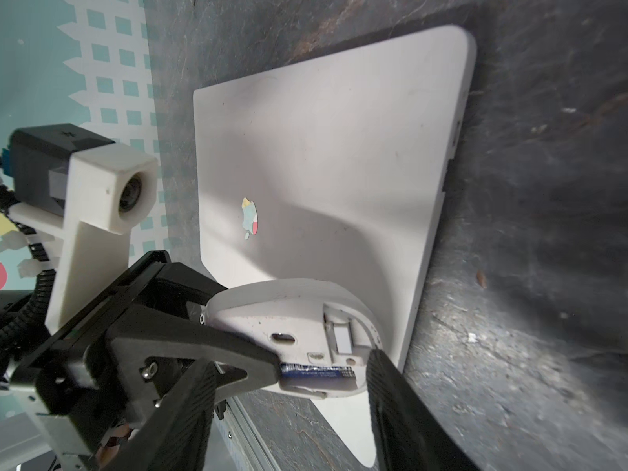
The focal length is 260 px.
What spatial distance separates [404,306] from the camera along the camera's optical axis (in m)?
0.138

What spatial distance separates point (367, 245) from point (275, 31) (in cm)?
15.9

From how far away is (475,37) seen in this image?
0.102 meters

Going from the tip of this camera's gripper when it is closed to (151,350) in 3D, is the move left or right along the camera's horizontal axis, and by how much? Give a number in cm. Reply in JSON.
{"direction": "left", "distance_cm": 6.7}

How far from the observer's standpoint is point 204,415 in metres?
0.085

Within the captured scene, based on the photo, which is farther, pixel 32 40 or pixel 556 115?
pixel 32 40

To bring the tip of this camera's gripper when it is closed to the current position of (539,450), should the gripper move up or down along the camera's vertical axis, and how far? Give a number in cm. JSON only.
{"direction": "down", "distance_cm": 2.6}

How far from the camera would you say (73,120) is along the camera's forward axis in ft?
1.648

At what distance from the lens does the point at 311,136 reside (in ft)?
0.543

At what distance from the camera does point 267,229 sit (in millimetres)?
221

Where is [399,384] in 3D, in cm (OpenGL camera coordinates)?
(2.4, -4.1, -8.1)

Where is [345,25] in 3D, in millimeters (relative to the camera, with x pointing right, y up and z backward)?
(16, 104, -140)

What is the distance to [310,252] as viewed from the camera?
0.182 metres

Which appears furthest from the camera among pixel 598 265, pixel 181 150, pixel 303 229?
pixel 181 150

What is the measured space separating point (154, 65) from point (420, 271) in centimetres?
60.6

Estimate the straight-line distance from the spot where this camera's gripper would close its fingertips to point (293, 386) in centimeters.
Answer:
5.1

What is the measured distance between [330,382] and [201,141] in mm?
282

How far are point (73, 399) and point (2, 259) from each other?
2.106 ft

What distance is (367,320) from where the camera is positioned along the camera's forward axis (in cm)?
12.1

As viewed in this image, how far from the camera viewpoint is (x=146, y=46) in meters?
0.567

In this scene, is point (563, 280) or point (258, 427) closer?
point (563, 280)

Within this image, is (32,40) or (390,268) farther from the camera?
(32,40)

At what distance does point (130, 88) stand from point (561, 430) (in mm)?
785

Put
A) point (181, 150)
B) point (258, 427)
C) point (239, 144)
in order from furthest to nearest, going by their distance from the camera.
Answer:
point (181, 150) > point (258, 427) > point (239, 144)

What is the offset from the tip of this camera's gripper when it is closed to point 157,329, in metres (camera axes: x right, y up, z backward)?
(-0.065, 0.006, -0.024)

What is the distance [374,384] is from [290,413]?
19.8 cm

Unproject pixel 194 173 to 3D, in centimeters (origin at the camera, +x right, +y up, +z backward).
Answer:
(-18.5, 8.9, -38.4)
